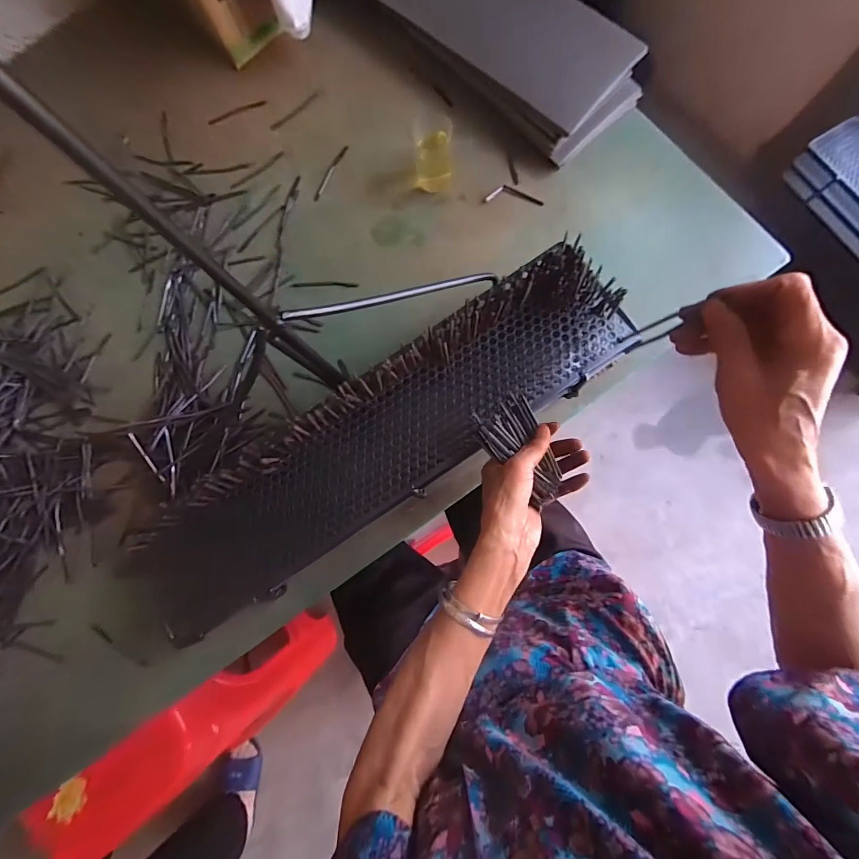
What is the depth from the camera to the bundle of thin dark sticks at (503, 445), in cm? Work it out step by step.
Edges: (495, 405), (545, 505)
Physical size across the view ≈ 11.4 cm
Size in pixels = √((545 - 495)² + (505 - 405)²) = 112 px
Focal length ≈ 370 px
Depth = focal length · physical size / size in pixels = 370 · 11.4 / 112 = 37.7 cm
